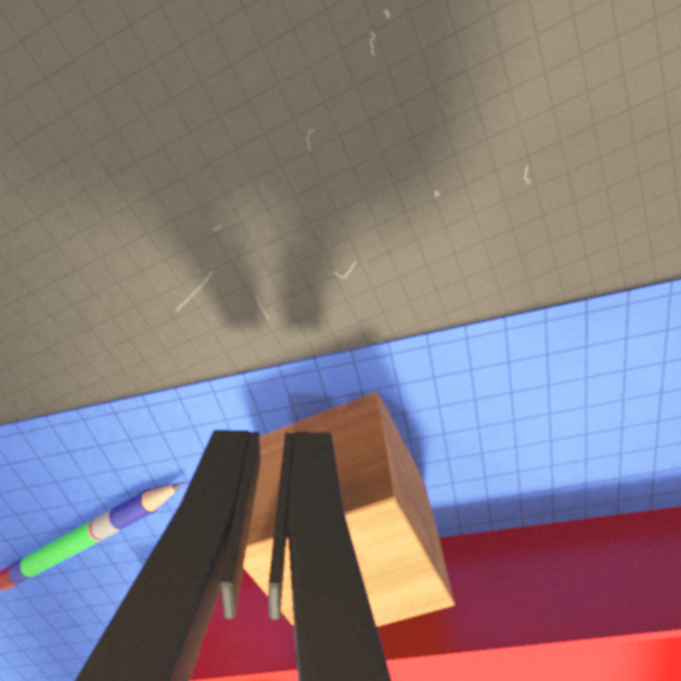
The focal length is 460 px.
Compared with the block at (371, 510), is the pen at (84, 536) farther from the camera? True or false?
True
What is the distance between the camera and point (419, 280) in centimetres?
13.5 cm
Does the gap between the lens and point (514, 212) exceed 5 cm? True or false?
True
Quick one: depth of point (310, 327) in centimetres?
14.2 cm
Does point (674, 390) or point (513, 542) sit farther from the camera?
Point (513, 542)
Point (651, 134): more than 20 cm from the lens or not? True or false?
False
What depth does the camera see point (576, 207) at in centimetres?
12.6 cm
